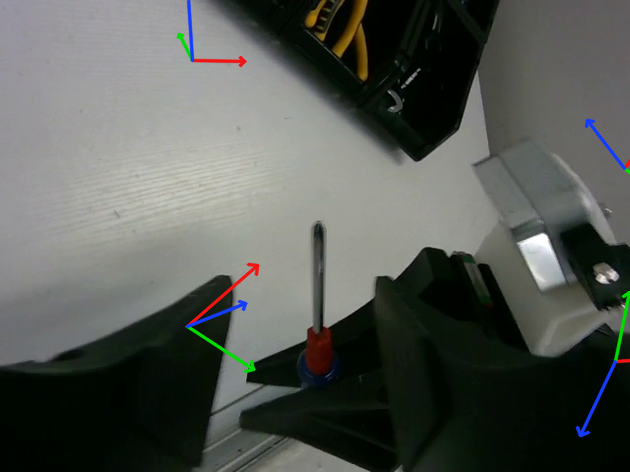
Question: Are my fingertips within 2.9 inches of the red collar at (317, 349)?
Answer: Yes

